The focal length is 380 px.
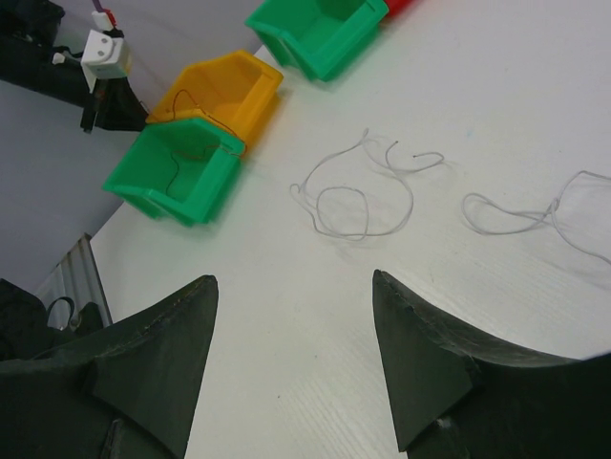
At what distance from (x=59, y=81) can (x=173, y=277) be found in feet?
0.942

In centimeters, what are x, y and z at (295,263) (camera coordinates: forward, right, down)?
(36.4, -1.2, 3.0)

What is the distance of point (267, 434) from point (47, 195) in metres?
0.566

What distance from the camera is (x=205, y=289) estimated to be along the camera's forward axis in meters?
0.131

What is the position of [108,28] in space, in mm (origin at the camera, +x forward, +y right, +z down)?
(443, -237, -242)

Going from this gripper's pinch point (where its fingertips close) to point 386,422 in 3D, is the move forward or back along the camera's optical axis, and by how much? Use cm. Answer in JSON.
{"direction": "forward", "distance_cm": 9.9}

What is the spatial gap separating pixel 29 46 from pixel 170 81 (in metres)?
0.215

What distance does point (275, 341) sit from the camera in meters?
0.330

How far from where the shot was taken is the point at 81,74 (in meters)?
0.475

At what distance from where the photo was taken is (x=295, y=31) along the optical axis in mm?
577

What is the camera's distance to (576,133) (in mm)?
279

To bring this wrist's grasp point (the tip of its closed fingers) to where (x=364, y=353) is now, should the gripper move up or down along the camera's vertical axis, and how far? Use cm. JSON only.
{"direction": "down", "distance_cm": 7.1}

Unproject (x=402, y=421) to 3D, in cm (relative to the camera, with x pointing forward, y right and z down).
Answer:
(10.4, 2.6, 5.3)

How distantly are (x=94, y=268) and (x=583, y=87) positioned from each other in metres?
0.653

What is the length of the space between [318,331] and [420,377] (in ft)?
0.758

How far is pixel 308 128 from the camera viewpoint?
0.465m

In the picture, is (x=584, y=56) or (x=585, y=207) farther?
(x=584, y=56)

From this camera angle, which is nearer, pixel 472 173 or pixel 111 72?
pixel 472 173

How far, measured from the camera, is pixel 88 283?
57.8 cm

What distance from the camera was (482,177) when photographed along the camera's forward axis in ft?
0.994

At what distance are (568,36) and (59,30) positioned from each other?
0.623 metres

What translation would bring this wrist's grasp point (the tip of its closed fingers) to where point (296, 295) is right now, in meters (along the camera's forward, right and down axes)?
(0.194, -0.005, 0.039)

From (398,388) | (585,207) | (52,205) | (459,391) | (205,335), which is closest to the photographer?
(459,391)

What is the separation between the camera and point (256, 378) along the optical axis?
322 mm

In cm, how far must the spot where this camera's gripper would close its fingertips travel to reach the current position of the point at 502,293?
17.1

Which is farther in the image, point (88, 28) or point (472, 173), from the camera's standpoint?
point (88, 28)

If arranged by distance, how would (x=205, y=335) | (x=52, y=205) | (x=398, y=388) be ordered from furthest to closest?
(x=52, y=205), (x=205, y=335), (x=398, y=388)
